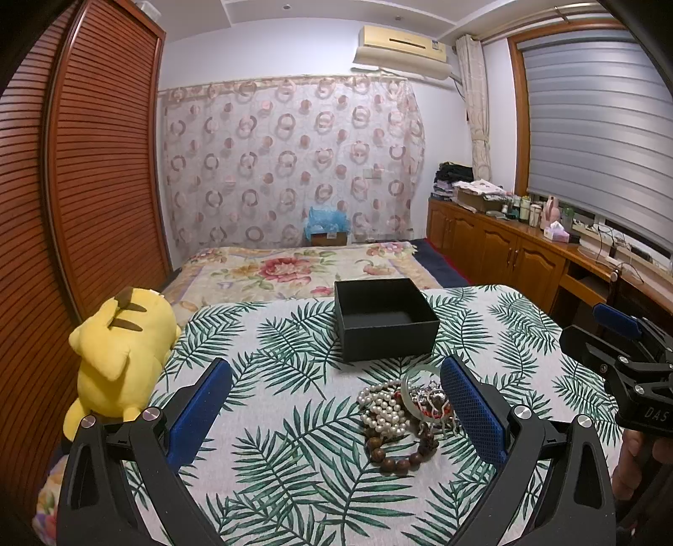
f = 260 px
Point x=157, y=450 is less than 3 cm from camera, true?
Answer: No
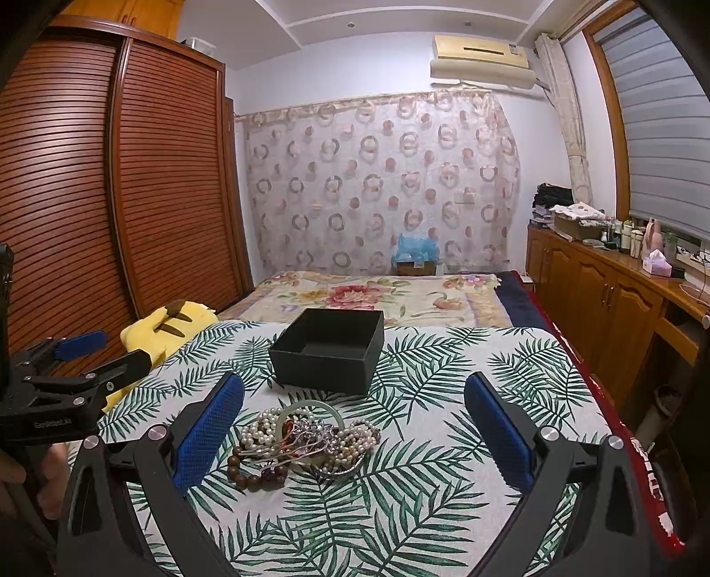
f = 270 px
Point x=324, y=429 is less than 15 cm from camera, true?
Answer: No
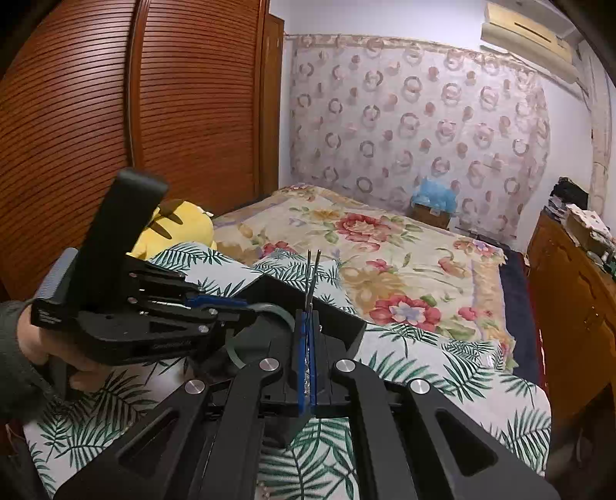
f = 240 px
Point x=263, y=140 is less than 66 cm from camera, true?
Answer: No
